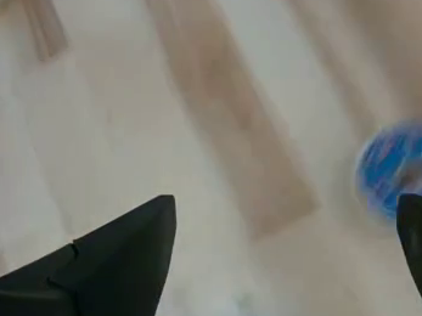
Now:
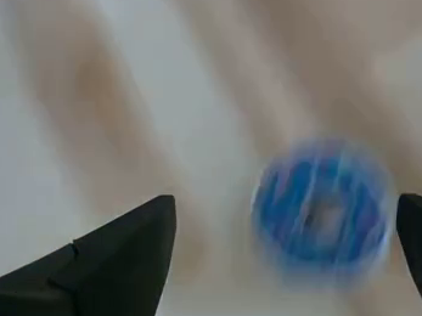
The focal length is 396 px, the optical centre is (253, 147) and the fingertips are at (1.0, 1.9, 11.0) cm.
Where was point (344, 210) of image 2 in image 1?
out of view
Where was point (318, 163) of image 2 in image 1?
[412, 138]
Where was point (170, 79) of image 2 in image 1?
[287, 73]
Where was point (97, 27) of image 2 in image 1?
[224, 27]
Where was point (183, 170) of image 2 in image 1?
[298, 142]
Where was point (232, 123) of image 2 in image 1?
[339, 106]
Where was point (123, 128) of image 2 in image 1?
[249, 110]
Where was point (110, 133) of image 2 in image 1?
[238, 113]
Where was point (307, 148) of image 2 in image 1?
[398, 127]
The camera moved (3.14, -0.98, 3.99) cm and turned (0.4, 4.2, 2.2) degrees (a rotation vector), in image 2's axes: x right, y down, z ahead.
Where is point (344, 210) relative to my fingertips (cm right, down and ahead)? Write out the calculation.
Same point in image 1: out of view, so can't triangulate
Estimated depth ≈ 11.5 cm
Right of the camera = (x − centre x) × depth / focal length = (344 − 253) × 11.5 / 396 = 2.6 cm
Down from the camera = (y − centre y) × depth / focal length = (210 − 147) × 11.5 / 396 = 1.8 cm
From the fingertips = (right, down, depth) − fingertips = (2.6, 1.8, 11.5) − (1.0, 1.9, 11.0) = (1.6, -0.1, 0.5) cm
Between the fingers? maybe
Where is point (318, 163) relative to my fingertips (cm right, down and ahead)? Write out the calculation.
Same point in image 1: (412, 138)
Lens distortion: small
With the camera's turn undone = (412, 138) rotated by (-0.4, -4.2, -2.2) degrees = (379, 136)
Disparity in x = 379 − 318 = 61 px
Pixels from centre = 379 − 253 = 126 px
Depth = (focal length × move right − pixels from centre × move ahead) / disparity = (396 × 3.14 − 126 × 3.99) / 61 = (1243.44 − 502.74) / 61 = 740.7 / 61 = 12.1 cm
Right of the camera = (x − centre x) × depth / focal length = (318 − 253) × 12.1 / 396 = 2.0 cm
Down from the camera = (y − centre y) × depth / focal length = (163 − 147) × 12.1 / 396 = 0.5 cm
From the fingertips = (right, down, depth) − fingertips = (2.0, 0.5, 12.1) − (1.0, 1.9, 11.0) = (1.0, -1.4, 1.1) cm
Between the fingers? no
